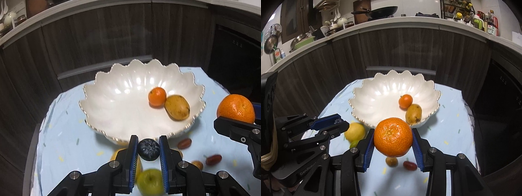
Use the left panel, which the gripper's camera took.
Determine whether the small orange @ (157, 97) is wider than 100 millimeters. (yes/no) no
camera to the brown-spotted yellow fruit @ (177, 107) distance pls
In mm, please. 278 millimeters
Of the small orange @ (157, 97) and the dark wrinkly berry @ (149, 149), which is a longer way from the camera? the small orange
What depth does the camera see the scalloped white bowl @ (111, 106) at? In mm, please. 335 millimeters
